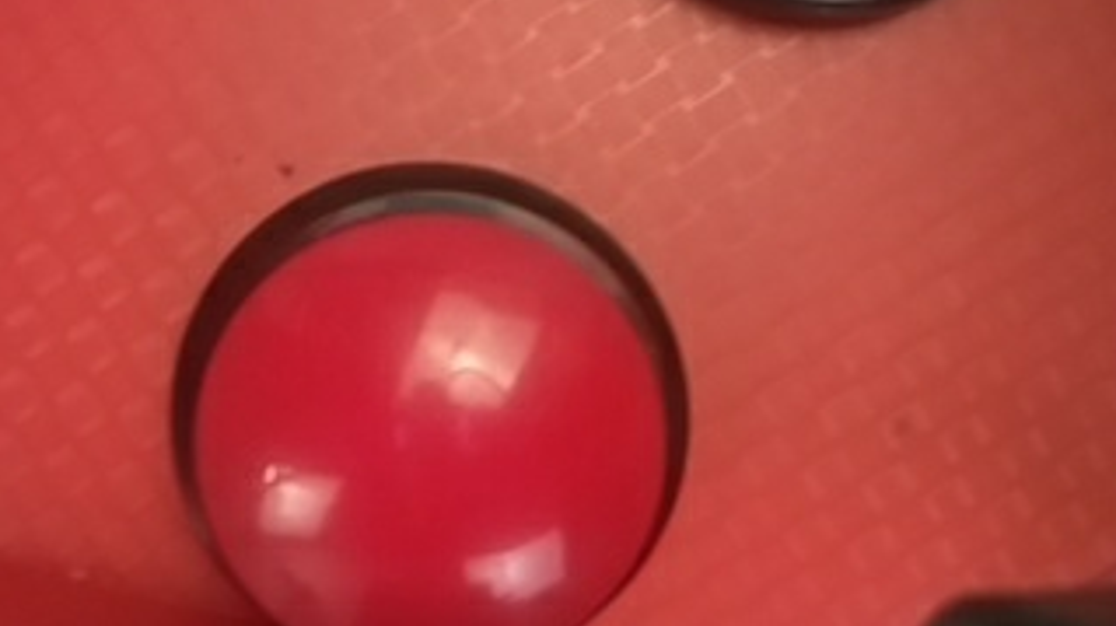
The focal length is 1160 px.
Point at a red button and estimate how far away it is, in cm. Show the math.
Position in the image: (428, 421)
Edges: (183, 433), (680, 433)
Apparent size = 680 - 183 = 497 px
Real size ≈ 7.6 cm
Depth = focal length × real size / apparent size = 1160 × 7.6 / 497 = 17.7 cm
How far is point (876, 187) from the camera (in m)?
0.20
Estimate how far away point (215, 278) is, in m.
0.19
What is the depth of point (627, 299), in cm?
17.9
